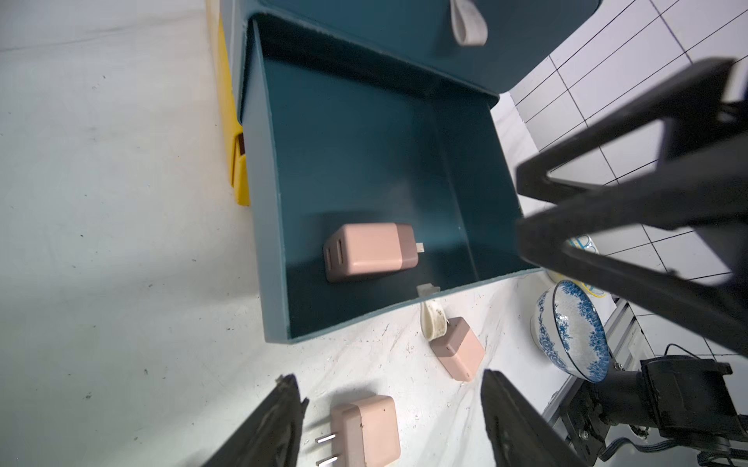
(1) To push the blue-patterned bowl at x=557, y=336 off the nearer of the photo's left and right edges, which side of it do I poke, right or left?
[a] left [b] right
Solution: a
(2) Is more or less of the blue-patterned bowl at x=557, y=336 found on the photo's left half than on its right half?
[a] less [b] more
Solution: a
